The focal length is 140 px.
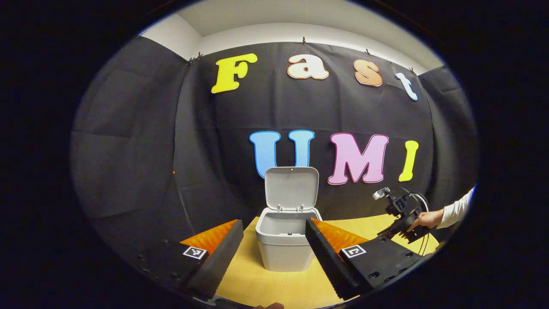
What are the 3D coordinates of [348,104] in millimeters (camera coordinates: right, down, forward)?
(388, -325, 597)

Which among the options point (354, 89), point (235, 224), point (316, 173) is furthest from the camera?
point (354, 89)

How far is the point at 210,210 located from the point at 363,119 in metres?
1.080

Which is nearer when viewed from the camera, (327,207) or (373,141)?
(373,141)

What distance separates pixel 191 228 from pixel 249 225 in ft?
1.252

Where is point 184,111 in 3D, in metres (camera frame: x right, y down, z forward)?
(-0.528, -0.312, 0.634)

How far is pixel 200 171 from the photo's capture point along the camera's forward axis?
0.722 m

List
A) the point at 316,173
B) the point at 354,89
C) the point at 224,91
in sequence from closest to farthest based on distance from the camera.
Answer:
1. the point at 316,173
2. the point at 354,89
3. the point at 224,91

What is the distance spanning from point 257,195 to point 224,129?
0.474 m

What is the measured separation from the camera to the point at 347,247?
0.069 meters

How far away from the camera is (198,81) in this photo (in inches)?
25.97

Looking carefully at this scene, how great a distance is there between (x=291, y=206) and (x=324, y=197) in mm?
314

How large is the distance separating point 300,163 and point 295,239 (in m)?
0.446

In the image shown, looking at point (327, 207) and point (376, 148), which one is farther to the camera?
point (327, 207)

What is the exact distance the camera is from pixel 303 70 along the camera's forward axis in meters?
0.592

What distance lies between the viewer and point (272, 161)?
70.9 cm

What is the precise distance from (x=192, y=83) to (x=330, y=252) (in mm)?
1025

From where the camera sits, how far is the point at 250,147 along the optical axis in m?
0.712

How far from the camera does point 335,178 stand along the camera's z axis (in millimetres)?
685

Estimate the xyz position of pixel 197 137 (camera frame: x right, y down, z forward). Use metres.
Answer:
(-0.452, -0.137, 0.698)

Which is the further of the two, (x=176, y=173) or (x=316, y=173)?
(x=176, y=173)

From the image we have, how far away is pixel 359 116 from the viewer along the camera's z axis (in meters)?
0.600

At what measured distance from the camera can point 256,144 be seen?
702 mm
